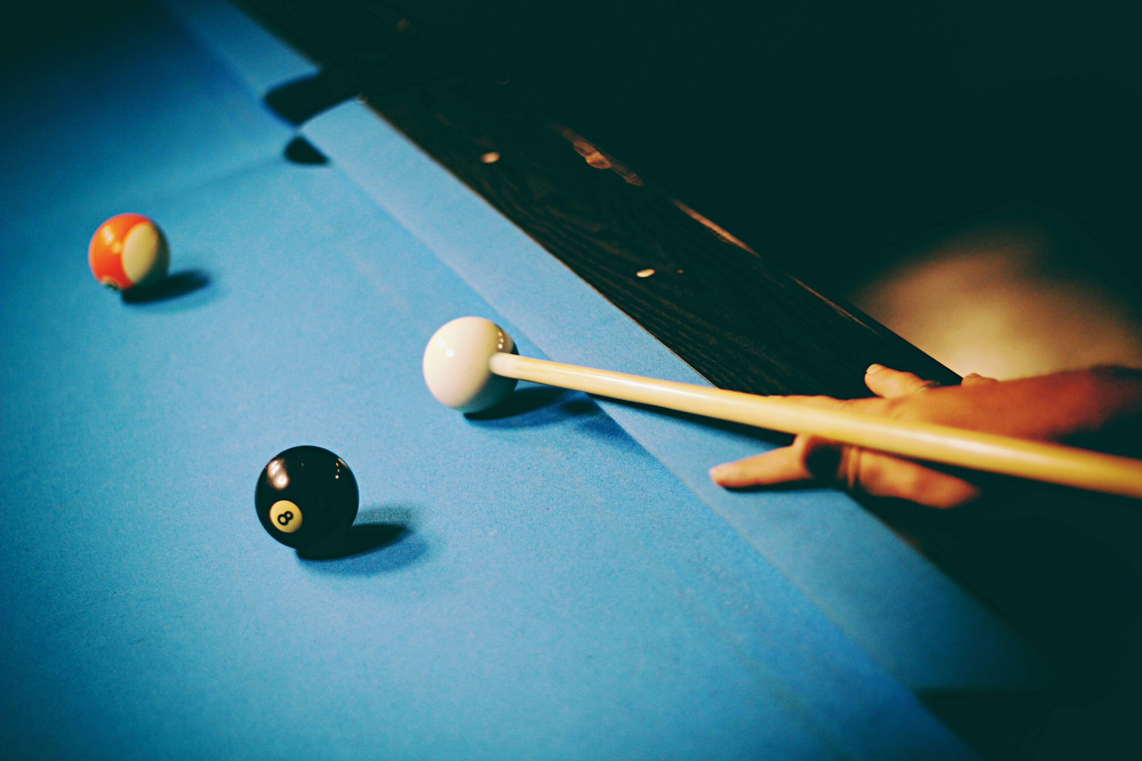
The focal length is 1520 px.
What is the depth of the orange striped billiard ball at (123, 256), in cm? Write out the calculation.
Edge pixels: (88, 252), (168, 252)
Actual span ~ 5.4 cm
Span in pixels = 168 - 88 = 80 px
Distance = focal length * actual span / span in pixels = 1520 * 5.4 / 80 = 102.6 cm
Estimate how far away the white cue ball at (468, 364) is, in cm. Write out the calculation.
Edge pixels: (469, 316), (469, 412)
Actual span ~ 5.4 cm
Span in pixels = 412 - 316 = 96 px
Distance = focal length * actual span / span in pixels = 1520 * 5.4 / 96 = 85.5 cm
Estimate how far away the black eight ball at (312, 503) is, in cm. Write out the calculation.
Edge pixels: (254, 497), (358, 497)
Actual span ~ 5.5 cm
Span in pixels = 358 - 254 = 104 px
Distance = focal length * actual span / span in pixels = 1520 * 5.5 / 104 = 80.4 cm
